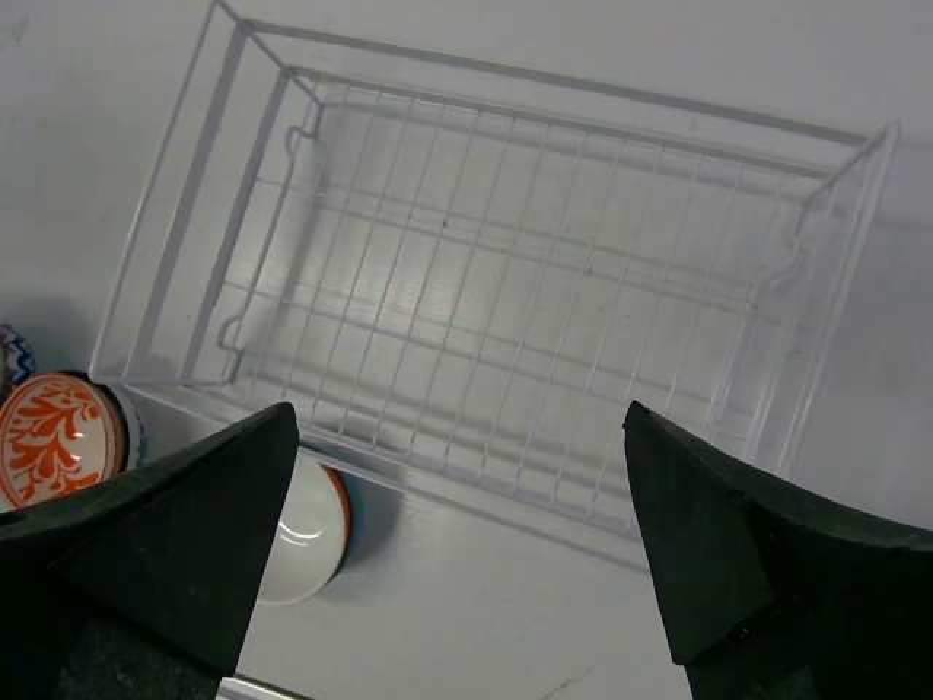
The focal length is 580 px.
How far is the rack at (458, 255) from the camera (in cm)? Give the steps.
True size ≈ 33.9 cm
Opposite edges: (415, 492), (550, 73)
Size in pixels = √((550 − 415)² + (492 − 73)²) = 440 px
Depth = focal length × true size ÷ size in pixels = 580 × 33.9 ÷ 440 = 44.7 cm
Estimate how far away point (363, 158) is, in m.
0.476
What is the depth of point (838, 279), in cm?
39.8
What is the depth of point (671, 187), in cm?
42.5
